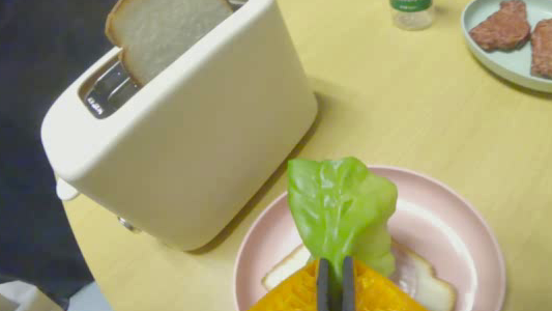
Measured from the camera, the spot at pixel (x=374, y=4) sits behind the pink plate at (x=467, y=244) by two hundred thirty-eight millimetres.
The distance between the lens and the greens at (x=341, y=207) is one hundred fifty millimetres.
The Euclidean distance from the greens at (x=341, y=207) to the pink plate at (x=467, y=244) measures one hundred forty-five millimetres.
